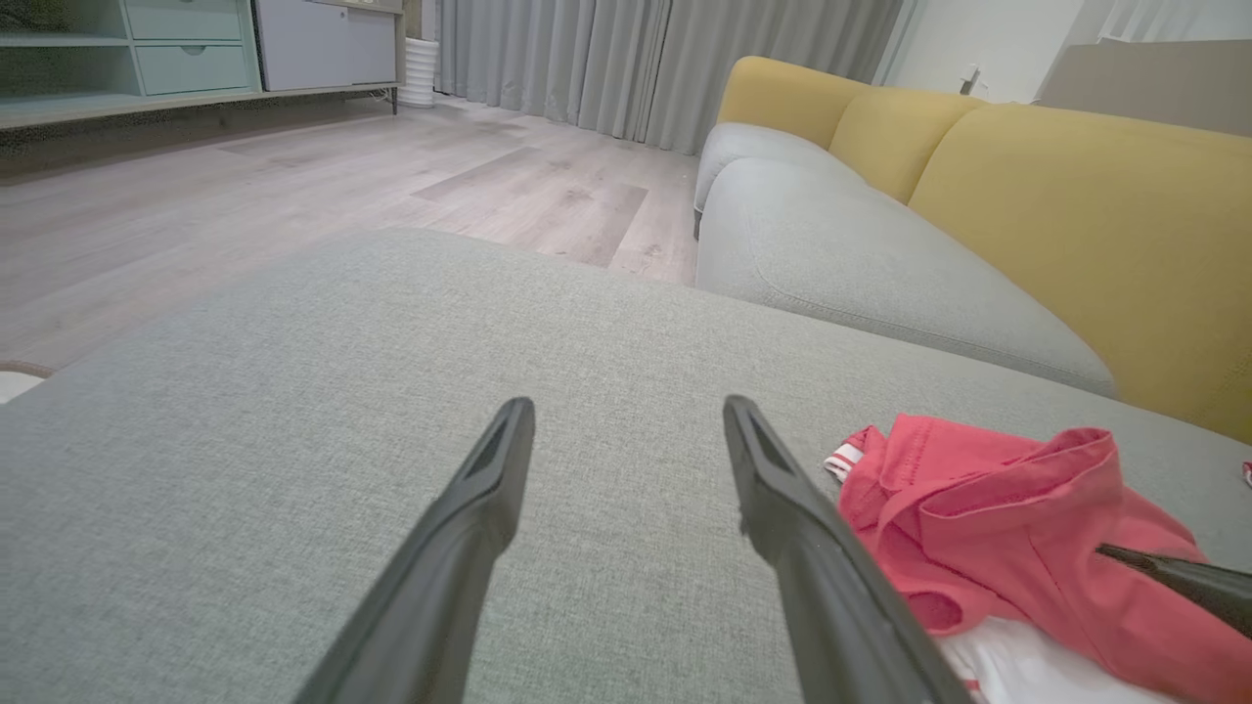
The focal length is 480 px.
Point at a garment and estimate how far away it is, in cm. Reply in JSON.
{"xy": [978, 490], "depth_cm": 18.8}
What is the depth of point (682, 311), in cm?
40.0
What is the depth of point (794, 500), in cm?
7.5
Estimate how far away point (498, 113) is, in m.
3.264
